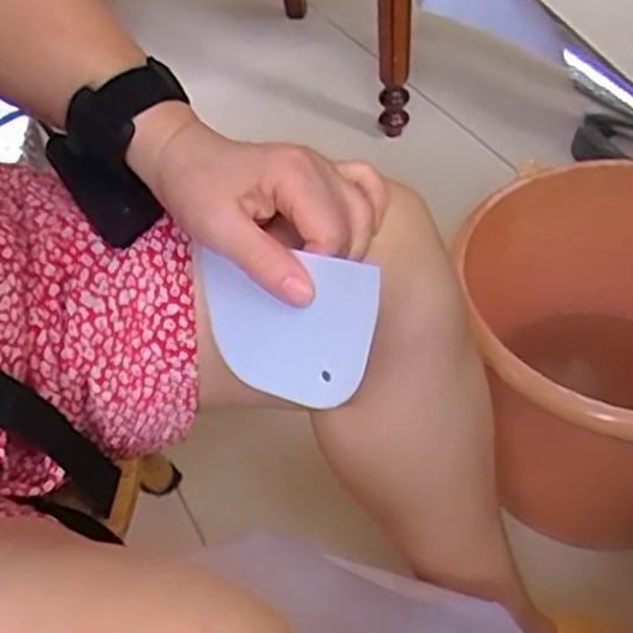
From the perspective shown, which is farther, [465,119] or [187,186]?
[465,119]

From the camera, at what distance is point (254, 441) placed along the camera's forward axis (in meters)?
0.701

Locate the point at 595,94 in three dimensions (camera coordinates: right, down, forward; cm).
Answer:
(37.4, -29.9, 108.2)

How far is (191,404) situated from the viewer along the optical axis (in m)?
0.470

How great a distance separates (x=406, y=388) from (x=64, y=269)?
0.205 meters

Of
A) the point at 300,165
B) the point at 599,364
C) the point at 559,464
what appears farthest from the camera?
the point at 599,364

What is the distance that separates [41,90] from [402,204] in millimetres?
193

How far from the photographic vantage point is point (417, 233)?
43.5 centimetres

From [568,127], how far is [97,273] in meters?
0.848

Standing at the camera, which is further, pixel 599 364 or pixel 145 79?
pixel 599 364

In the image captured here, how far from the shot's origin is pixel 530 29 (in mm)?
1180

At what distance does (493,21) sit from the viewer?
1.239 metres

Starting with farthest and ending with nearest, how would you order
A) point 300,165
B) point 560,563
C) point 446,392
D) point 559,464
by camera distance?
point 560,563 → point 559,464 → point 446,392 → point 300,165

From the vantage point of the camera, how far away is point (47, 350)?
0.432 metres

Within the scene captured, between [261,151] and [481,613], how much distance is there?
0.341m

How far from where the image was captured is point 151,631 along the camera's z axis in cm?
25.8

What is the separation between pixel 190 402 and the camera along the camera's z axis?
470mm

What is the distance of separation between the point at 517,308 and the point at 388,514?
1.159ft

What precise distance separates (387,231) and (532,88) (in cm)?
87.2

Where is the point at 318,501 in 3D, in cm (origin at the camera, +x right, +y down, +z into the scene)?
(0.2, 15.7, 67.4)

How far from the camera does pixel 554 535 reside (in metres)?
0.730

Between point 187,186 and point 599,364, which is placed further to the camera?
point 599,364

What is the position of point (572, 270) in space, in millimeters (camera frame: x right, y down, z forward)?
(242, -43, 760)
